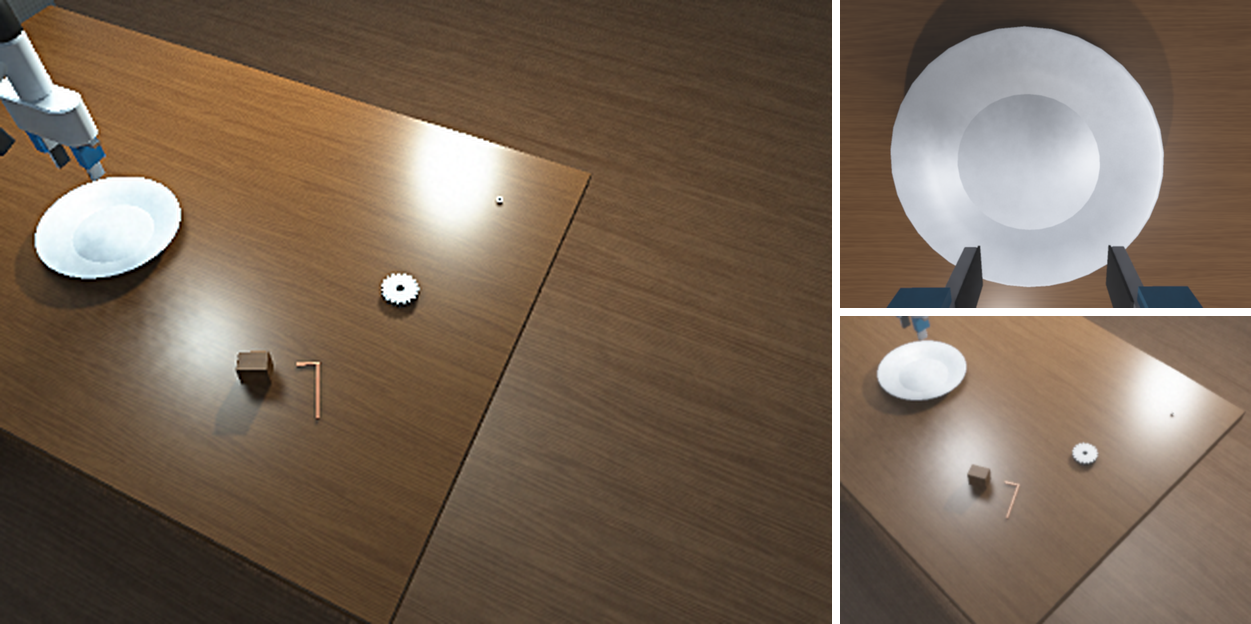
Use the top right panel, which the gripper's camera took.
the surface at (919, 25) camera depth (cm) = 19.8
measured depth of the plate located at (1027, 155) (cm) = 21.9
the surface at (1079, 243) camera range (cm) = 23.0
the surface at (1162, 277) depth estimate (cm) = 25.3
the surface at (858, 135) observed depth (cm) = 22.1
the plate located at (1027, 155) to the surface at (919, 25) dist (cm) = 12.7
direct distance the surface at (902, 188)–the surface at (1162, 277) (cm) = 24.6
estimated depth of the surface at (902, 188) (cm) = 20.9
